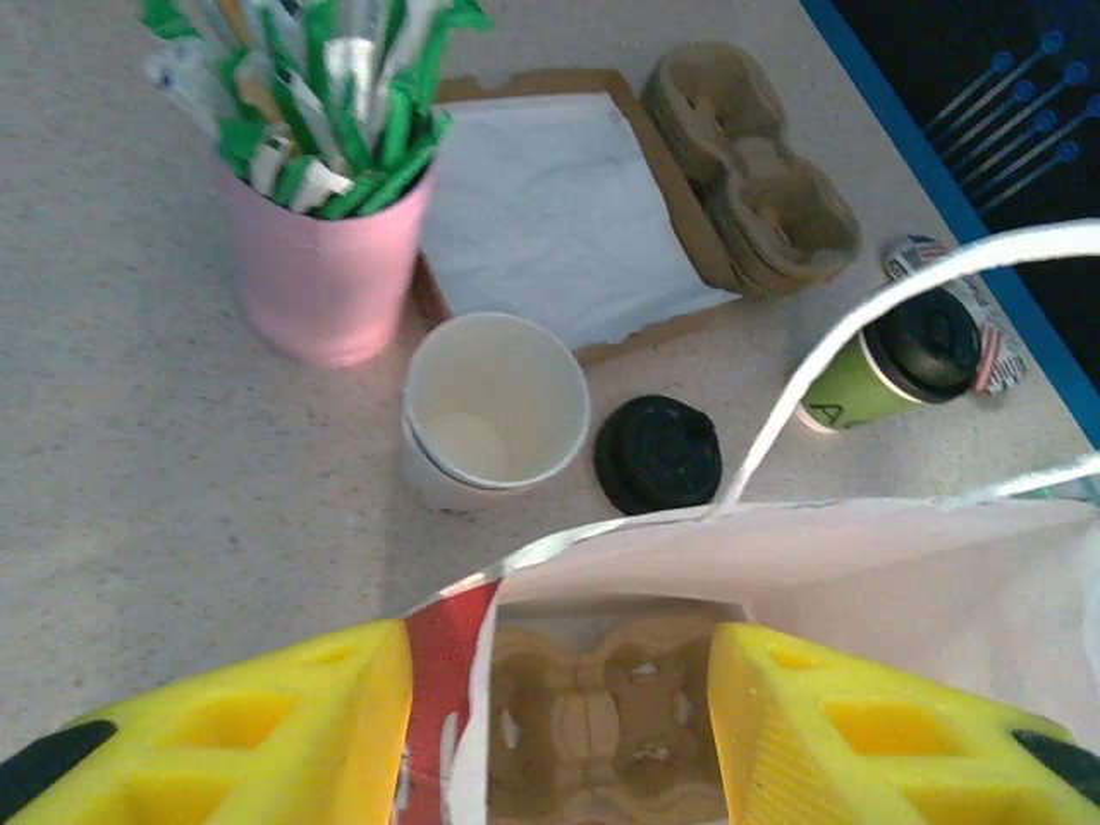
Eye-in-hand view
**Going by the photo, to move the white cup near (499, 411) to where the brown cup carrier near (803, 215) is, would you go right or left?**
Right.

**Would a robot that picked up the pink cup near (322, 284) and carried it to the brown cup carrier near (803, 215) need to move it farther from the camera or closer to the camera?**
Farther.

**To head to the white cup near (499, 411), should the brown cup carrier near (803, 215) move down or up in the image?**
Down.

**The white cup near (499, 411): which way does the pink cup near (322, 284) have to move to get there, right or left?**
Right.

